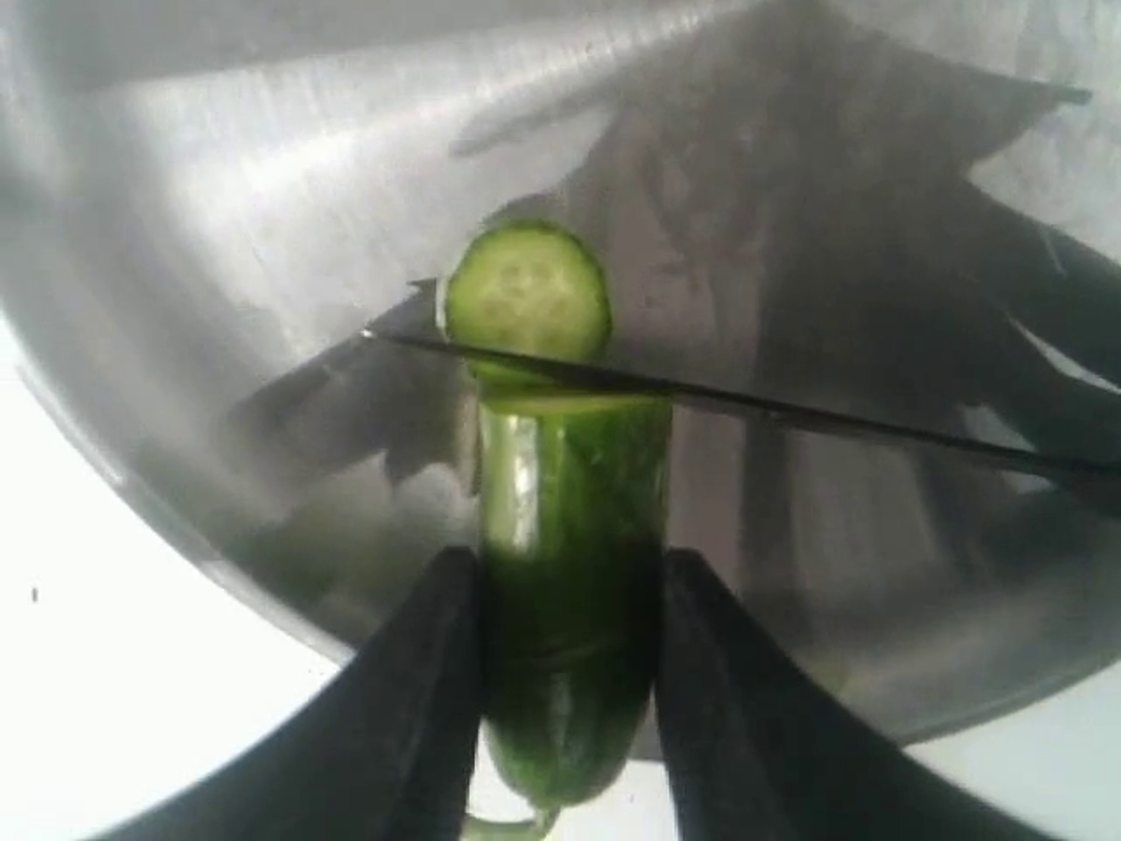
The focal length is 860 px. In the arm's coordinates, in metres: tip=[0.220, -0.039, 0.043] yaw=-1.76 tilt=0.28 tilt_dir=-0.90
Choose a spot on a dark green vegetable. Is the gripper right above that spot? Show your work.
Dark green vegetable: pixel (570, 598)
Where the gripper would land: (569, 611)
Offset right in the picture: about -0.003 m
Offset up in the picture: about 0.010 m
Picture right, in the arm's axes = (cos(yaw), sin(yaw)) = (cos(-1.76), sin(-1.76)) = (-0.188, -0.982)
Picture up, in the arm's axes = (-sin(yaw), cos(yaw)) = (0.982, -0.188)
Move = offset right * picture right + offset up * picture up = -0.003 * (-0.188, -0.982) + 0.010 * (0.982, -0.188) = (0.010, 0.001) m
Target = tip + move = (0.220, -0.039) + (0.010, 0.001) = (0.230, -0.038) m
Length of the move = sqrt(0.010^2 + 0.001^2) = 0.010 m
Lined up (within 0.02 m)? 0.010 < 0.02, so yes
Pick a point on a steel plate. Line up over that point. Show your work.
Steel plate: pixel (212, 195)
Where the gripper would land: (569, 611)
Offset right in the picture: about -0.049 m
Offset up in the picture: about 0.057 m
Picture right, in the arm's axes = (cos(yaw), sin(yaw)) = (cos(-1.76), sin(-1.76)) = (-0.188, -0.982)
Picture up, in the arm's axes = (-sin(yaw), cos(yaw)) = (0.982, -0.188)
Move = offset right * picture right + offset up * picture up = -0.049 * (-0.188, -0.982) + 0.057 * (0.982, -0.188) = (0.065, 0.037) m
Target = tip + move = (0.220, -0.039) + (0.065, 0.037) = (0.285, -0.002) m
Length of the move = sqrt(0.065^2 + 0.037^2) = 0.075 m
Already lined up (within 0.02 m)? 0.075 >= 0.02, so no
